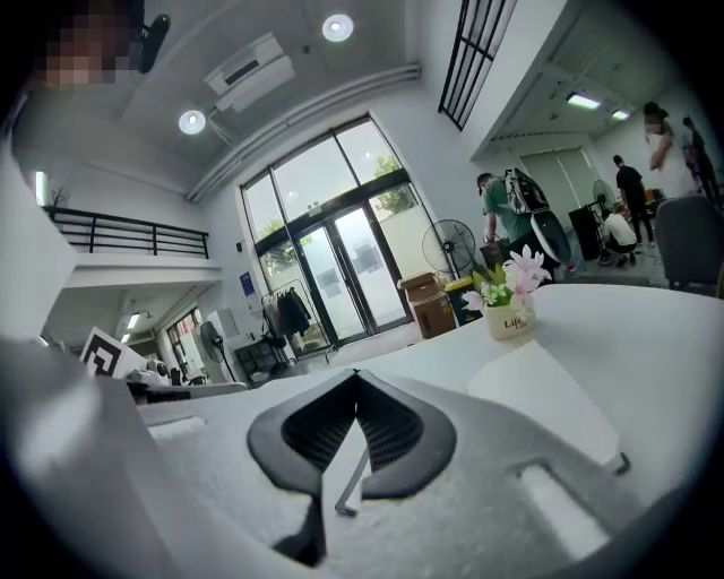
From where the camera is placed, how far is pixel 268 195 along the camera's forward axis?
3500 millimetres

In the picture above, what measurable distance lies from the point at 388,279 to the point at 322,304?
1.371 metres

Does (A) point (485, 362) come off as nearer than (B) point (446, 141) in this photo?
Yes

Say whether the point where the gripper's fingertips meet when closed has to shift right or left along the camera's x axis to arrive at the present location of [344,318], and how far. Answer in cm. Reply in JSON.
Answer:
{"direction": "left", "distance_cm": 25.8}

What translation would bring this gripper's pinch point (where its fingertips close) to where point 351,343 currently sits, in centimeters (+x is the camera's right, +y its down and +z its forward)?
(-12.7, 110.1, 317.6)

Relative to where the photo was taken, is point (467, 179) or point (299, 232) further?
point (299, 232)

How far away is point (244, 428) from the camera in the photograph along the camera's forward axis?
33.9 centimetres

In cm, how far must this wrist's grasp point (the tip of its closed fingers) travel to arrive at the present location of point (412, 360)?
39.4

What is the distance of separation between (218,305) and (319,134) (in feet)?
15.602

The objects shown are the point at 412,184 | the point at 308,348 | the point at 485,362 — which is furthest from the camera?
the point at 308,348

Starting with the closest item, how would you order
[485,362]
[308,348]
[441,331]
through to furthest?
1. [485,362]
2. [441,331]
3. [308,348]

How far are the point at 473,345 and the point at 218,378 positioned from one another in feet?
16.292

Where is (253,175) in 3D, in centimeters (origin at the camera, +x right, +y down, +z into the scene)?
(-260.9, -274.3, 348.0)

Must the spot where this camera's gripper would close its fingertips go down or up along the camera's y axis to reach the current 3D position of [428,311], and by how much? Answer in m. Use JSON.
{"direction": "down", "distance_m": 0.301}

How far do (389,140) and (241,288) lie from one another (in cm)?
441.3

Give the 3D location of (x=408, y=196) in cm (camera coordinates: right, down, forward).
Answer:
(97.3, -169.8, 298.7)

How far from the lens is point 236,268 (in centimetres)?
336.0

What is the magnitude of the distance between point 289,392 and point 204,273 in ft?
13.409

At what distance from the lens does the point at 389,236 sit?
3083 mm

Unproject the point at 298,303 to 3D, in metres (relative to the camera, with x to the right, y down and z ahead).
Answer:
(-1.039, 0.324, 2.870)

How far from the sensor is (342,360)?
267.0 centimetres

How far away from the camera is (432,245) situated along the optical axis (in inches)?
114.89

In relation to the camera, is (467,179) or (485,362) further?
(467,179)

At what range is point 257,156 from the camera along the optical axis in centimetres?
311.5

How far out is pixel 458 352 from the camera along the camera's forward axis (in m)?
0.367

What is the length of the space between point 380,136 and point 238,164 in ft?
10.826

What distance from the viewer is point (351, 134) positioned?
3103mm
